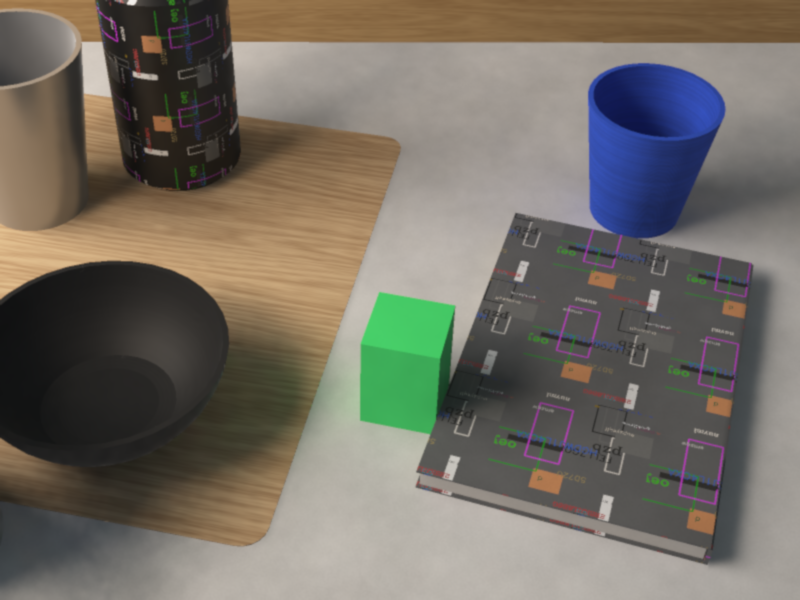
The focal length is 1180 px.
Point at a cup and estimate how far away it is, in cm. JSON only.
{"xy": [641, 165], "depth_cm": 65.5}
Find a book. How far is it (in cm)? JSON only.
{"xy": [597, 387], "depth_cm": 59.7}
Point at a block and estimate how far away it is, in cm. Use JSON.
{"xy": [405, 362], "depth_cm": 55.7}
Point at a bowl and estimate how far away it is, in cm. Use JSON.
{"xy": [106, 361], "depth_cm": 61.2}
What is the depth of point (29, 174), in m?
0.658
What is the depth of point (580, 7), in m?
1.211
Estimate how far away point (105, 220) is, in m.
0.700
